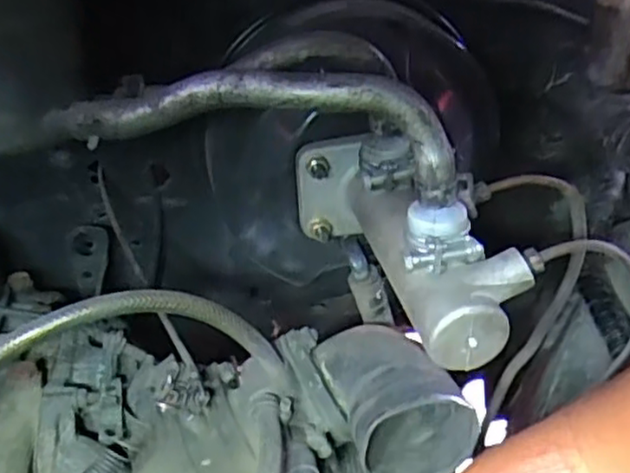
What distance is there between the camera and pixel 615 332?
461mm

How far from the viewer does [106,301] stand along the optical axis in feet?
1.124

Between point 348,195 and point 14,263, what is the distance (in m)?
0.381

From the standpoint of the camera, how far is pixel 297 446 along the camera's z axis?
40.5 cm

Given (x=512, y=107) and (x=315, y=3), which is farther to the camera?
(x=512, y=107)

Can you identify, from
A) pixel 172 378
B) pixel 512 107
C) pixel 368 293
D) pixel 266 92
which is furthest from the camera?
pixel 512 107

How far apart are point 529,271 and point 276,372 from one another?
16.0 centimetres

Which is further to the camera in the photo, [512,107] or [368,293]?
[512,107]

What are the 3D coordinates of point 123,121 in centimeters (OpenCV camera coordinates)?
(-8.8, -5.3, 31.1)

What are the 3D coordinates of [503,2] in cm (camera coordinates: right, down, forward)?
(13.7, -17.1, 50.0)

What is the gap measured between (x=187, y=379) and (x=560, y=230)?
37.3 centimetres

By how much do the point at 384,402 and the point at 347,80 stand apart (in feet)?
0.567

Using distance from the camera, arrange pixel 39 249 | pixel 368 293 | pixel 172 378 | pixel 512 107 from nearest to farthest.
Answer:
pixel 172 378 < pixel 368 293 < pixel 512 107 < pixel 39 249

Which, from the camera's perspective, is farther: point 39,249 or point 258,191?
point 39,249

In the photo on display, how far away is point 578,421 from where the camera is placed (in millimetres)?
308

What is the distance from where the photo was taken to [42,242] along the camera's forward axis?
638 millimetres

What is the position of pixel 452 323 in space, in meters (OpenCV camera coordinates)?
(0.060, 0.038, 0.306)

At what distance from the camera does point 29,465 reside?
1.390 feet

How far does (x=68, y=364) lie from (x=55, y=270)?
0.171m

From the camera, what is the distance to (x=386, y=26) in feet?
1.306

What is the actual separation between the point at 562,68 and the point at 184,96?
347 mm

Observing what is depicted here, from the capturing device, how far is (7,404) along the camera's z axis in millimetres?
457

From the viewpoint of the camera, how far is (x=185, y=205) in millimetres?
635
